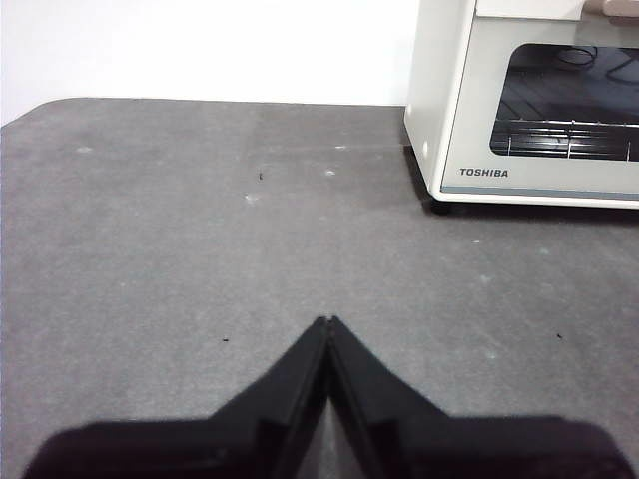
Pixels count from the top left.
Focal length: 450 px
<question>Relative to the point at x=173, y=409, how far back does the point at x=273, y=237 sit?</question>
<answer>roughly 14.4 centimetres</answer>
<question>Is it the point at x=58, y=97 or the point at x=359, y=301 that's farther from the camera?</question>
<answer>the point at x=58, y=97</answer>
<question>How distant is the point at x=359, y=301 from the point at x=173, y=409?</question>
<answer>roughly 13.9 centimetres</answer>
<question>Judging from the image, how far is the point at x=483, y=136 from the point at x=273, y=237?</question>
<answer>roughly 19.3 centimetres</answer>
<question>Give me the range from the camera to the point at x=497, y=148.</question>
<answer>roughly 37.4 centimetres</answer>
